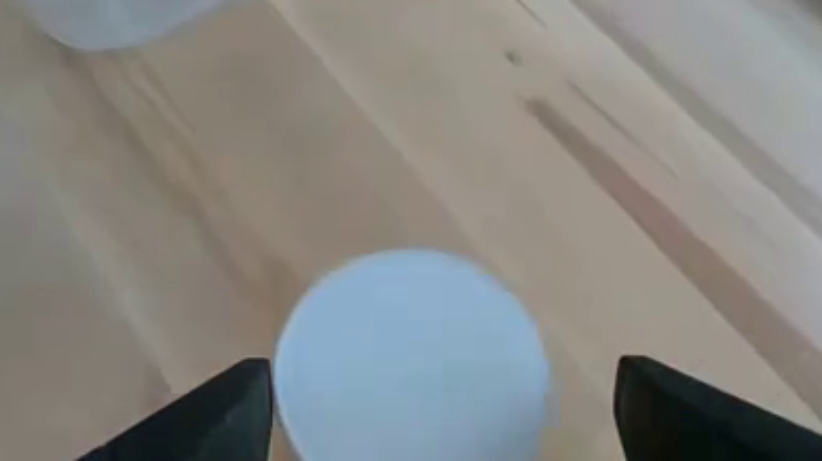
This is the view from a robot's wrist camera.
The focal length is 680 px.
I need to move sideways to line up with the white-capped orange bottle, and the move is 0.8 centimetres left.
